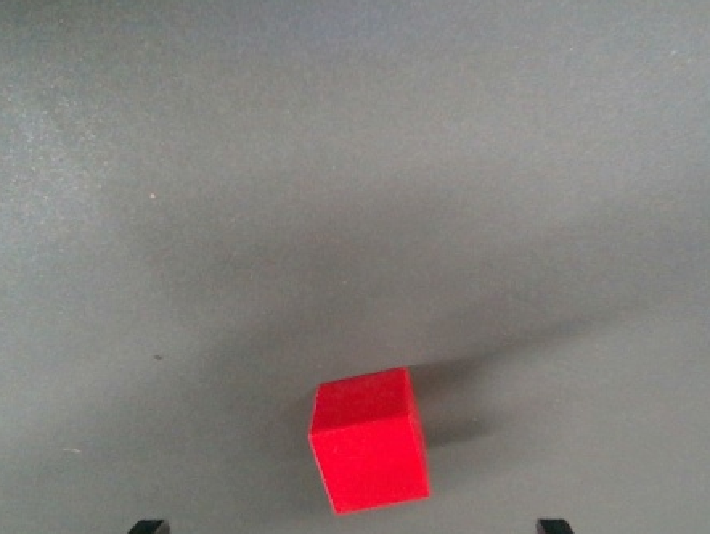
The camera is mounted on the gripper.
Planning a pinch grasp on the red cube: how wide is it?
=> 3.6 centimetres.
